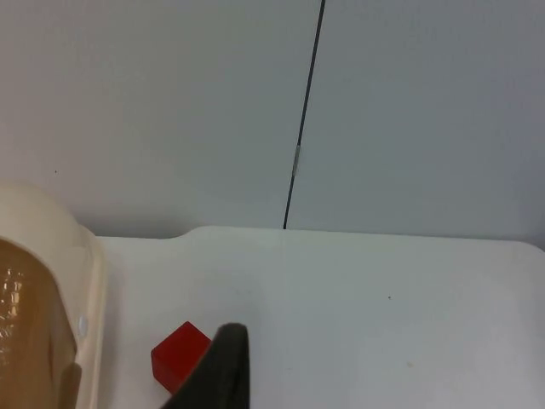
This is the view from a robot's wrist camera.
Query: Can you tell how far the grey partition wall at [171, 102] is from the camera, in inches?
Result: approximately 22.0 in
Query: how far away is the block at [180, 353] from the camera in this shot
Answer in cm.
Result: approximately 50.5 cm
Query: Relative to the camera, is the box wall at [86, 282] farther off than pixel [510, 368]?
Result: no
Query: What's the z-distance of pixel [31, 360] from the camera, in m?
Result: approximately 0.346 m
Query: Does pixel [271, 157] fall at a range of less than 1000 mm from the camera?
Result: yes
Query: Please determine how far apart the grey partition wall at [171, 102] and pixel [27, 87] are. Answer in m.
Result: approximately 0.145 m
